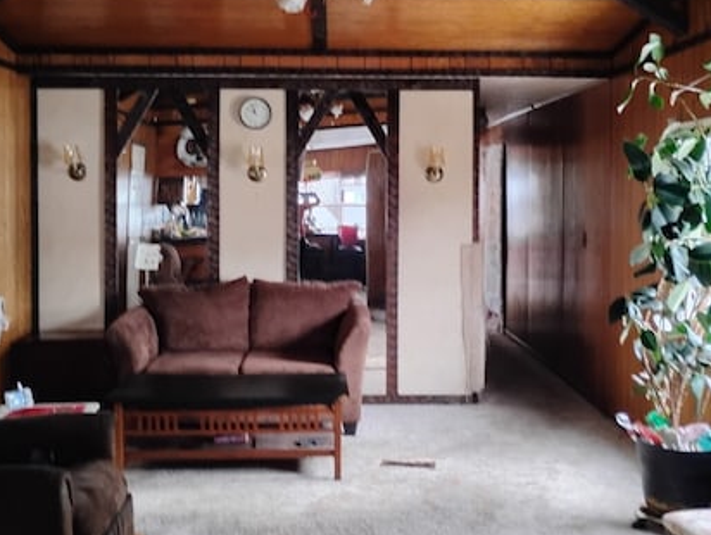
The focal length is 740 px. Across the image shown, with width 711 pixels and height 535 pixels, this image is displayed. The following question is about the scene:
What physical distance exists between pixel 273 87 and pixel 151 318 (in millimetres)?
1955

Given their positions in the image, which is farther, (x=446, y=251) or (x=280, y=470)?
(x=446, y=251)

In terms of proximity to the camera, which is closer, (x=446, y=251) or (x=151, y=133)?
(x=446, y=251)

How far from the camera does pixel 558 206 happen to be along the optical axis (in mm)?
6431

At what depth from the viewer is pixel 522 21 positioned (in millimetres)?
5113

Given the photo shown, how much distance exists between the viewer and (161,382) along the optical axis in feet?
14.6

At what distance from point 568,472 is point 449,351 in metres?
1.59

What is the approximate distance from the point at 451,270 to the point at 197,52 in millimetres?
2557

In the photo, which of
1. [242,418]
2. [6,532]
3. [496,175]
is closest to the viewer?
[6,532]

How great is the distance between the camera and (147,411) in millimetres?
4206

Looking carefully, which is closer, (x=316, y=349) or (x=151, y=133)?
(x=316, y=349)

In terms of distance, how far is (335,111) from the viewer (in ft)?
25.3

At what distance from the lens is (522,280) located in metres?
7.74

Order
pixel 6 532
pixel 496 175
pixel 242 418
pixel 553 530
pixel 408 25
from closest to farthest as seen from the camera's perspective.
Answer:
pixel 6 532, pixel 553 530, pixel 242 418, pixel 408 25, pixel 496 175

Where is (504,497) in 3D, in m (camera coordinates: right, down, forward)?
(0.78, 1.20, 3.99)

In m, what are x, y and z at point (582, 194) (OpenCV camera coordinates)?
(1.78, -0.58, 5.82)

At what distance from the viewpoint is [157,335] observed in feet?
17.2

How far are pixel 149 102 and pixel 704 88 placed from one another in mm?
3869

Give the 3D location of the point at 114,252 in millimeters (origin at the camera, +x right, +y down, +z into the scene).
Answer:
(-1852, -118, 5710)

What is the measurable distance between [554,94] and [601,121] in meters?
1.08

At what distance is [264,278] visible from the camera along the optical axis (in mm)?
5727

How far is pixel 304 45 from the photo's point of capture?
549cm

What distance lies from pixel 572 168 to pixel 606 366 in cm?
165
